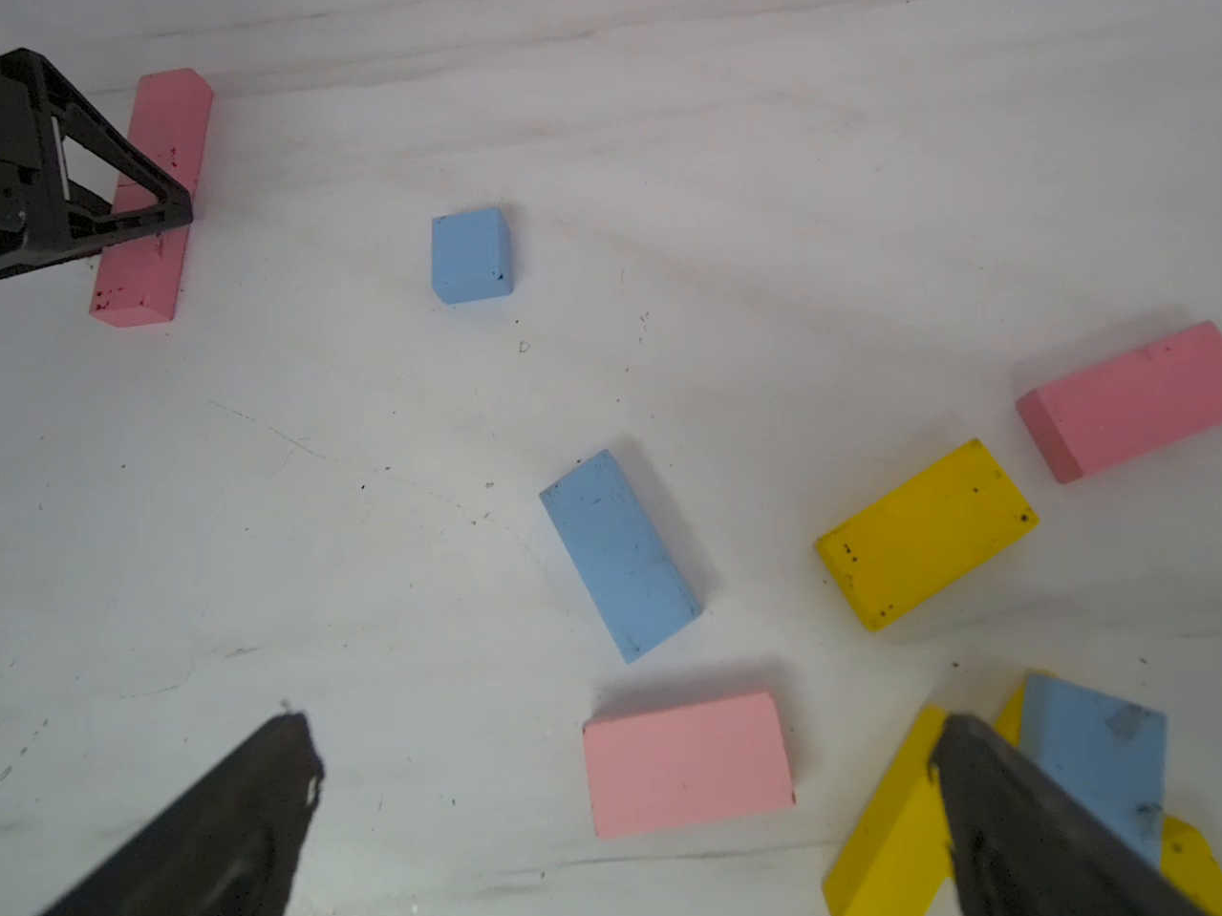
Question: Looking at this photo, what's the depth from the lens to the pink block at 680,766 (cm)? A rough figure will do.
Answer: 19cm

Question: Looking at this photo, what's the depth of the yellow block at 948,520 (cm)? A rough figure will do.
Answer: 20cm

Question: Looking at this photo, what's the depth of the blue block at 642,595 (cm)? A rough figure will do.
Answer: 21cm

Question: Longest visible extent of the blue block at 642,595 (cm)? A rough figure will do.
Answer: 6cm

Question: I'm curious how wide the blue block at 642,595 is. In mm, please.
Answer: 28mm

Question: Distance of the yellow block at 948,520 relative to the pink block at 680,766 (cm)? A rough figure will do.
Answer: 11cm

